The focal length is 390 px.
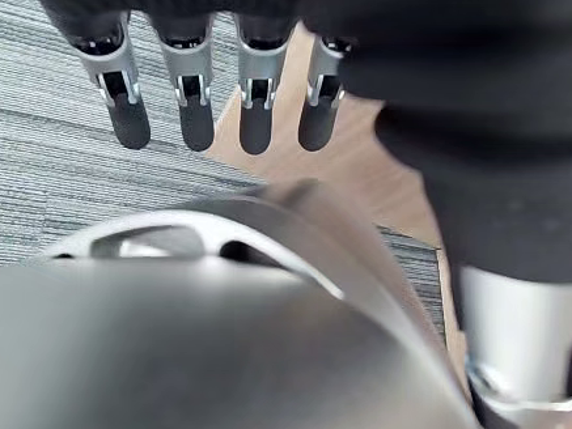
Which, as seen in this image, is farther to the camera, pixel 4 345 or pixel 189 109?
pixel 189 109

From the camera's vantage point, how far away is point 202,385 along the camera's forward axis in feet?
0.187

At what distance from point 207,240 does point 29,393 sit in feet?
0.130

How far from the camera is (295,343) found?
0.068 metres

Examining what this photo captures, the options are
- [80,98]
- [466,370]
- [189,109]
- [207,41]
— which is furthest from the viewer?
[80,98]

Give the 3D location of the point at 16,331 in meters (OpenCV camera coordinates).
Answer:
(-0.055, 0.024, 0.075)

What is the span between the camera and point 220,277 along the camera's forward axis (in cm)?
7.7

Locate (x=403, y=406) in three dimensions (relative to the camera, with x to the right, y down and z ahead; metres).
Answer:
(0.018, 0.030, 0.065)

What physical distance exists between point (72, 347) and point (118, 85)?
97 millimetres

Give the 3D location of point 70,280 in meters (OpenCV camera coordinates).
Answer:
(-0.040, 0.012, 0.070)

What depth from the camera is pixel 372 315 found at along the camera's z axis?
0.264 ft

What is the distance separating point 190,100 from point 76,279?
10.9cm

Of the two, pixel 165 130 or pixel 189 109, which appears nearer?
pixel 189 109

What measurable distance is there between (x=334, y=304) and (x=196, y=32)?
89 millimetres

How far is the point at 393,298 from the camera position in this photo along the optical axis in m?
0.096

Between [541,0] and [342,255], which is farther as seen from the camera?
[342,255]

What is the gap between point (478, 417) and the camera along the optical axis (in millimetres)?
69

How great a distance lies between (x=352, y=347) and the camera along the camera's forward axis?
0.071m

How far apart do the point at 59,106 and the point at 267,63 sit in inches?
17.92

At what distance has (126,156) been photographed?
0.501 meters

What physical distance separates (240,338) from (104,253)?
3.7cm

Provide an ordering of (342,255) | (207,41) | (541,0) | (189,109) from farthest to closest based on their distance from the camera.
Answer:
(189,109) > (207,41) > (342,255) > (541,0)

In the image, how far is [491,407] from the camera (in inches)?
2.50
